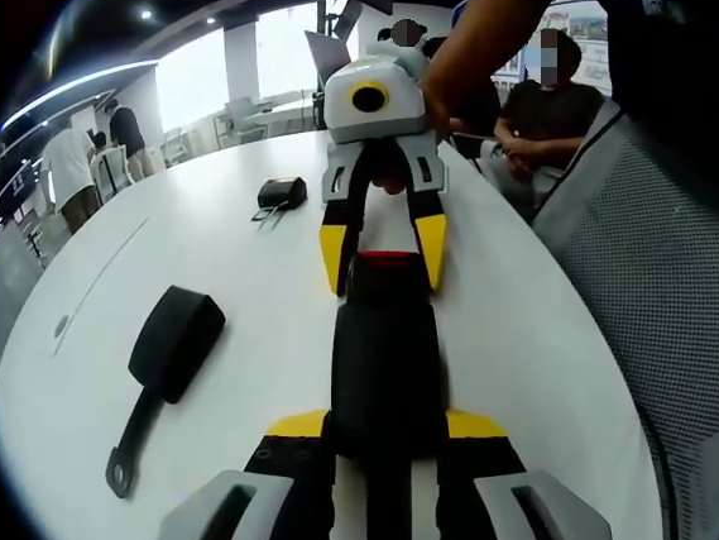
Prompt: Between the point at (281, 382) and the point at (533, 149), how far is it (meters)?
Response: Somewhere around 0.965 meters.

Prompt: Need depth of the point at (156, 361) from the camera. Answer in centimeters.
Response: Looks like 11.9 centimeters.

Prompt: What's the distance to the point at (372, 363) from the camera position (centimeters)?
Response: Its depth is about 10.9 centimeters.

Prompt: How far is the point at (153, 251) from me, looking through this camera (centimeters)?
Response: I'd estimate 26.7 centimeters.

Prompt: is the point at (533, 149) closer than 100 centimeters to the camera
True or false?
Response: True.

